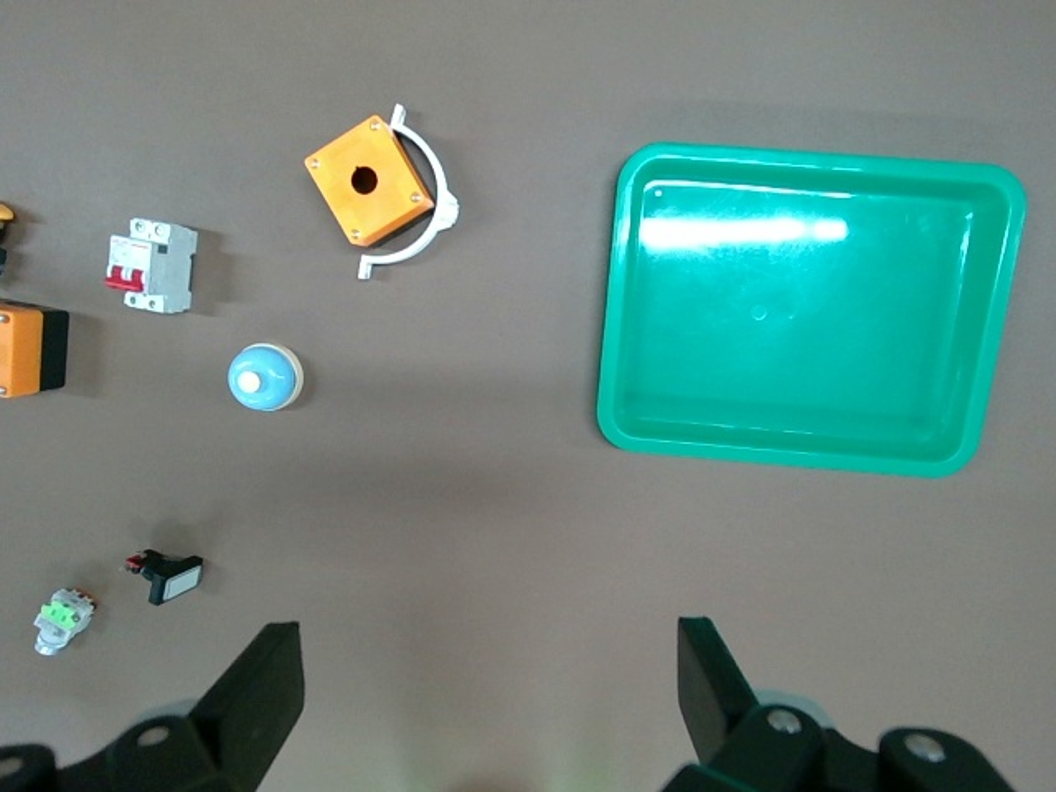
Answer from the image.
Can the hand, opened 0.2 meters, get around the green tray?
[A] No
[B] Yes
A
